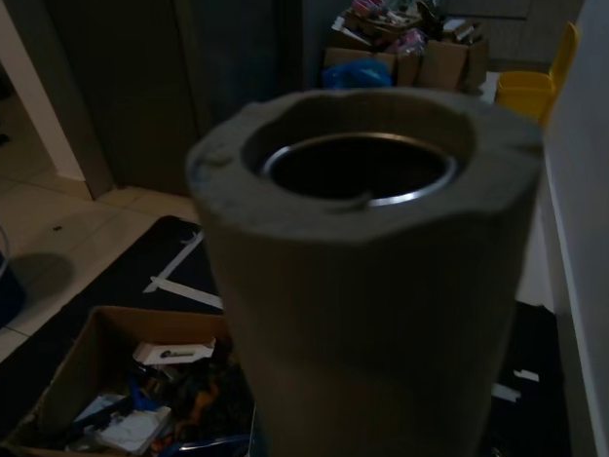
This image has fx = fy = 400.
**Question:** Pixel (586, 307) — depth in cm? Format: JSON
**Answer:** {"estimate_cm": 91.4}

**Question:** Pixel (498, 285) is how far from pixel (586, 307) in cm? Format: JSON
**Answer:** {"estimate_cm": 106.0}

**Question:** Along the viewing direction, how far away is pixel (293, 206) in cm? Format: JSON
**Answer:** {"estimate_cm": 6.2}

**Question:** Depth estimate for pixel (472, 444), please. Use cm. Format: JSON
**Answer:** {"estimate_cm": 9.7}

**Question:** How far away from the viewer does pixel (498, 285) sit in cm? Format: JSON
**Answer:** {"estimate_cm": 6.6}

